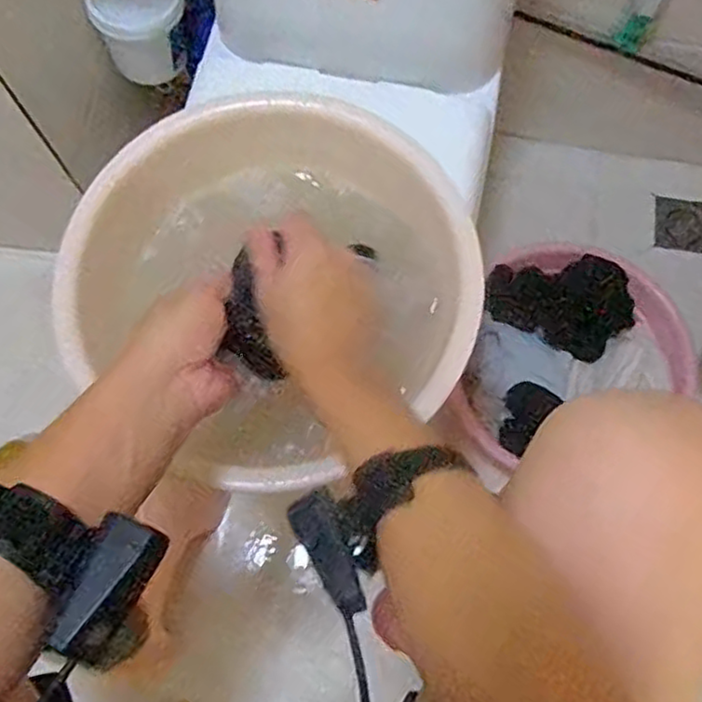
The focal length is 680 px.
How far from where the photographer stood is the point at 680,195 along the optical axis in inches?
48.64

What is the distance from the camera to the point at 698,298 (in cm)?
124.3

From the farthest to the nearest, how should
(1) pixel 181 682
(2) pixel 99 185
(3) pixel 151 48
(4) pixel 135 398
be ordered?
(3) pixel 151 48 > (1) pixel 181 682 > (2) pixel 99 185 > (4) pixel 135 398

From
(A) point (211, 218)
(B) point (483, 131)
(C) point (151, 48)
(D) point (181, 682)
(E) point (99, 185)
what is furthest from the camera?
(C) point (151, 48)

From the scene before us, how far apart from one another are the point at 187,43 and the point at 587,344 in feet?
2.452

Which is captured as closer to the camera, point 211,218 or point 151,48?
point 211,218

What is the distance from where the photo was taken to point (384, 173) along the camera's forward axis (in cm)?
68.5

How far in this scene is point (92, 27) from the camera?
3.162 ft

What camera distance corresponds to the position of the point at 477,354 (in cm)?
105.5

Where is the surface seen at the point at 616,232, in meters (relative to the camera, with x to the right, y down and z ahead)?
(0.502, -0.224, 1.289)

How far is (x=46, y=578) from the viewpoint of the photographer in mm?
343

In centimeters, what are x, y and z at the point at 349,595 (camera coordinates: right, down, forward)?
(-0.1, 13.6, 37.8)

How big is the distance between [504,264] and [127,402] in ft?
2.638

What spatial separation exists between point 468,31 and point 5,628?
2.671ft

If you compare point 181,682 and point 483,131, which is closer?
point 483,131

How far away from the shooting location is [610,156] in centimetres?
125.8

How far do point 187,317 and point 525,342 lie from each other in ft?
2.430

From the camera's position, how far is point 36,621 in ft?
1.092

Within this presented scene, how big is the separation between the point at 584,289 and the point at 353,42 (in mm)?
503

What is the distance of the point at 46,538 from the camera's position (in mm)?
351

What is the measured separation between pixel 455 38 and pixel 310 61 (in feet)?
0.612

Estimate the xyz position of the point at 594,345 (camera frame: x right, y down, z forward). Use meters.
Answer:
(0.368, -0.008, 1.031)

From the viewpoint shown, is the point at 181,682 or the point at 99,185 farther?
the point at 181,682
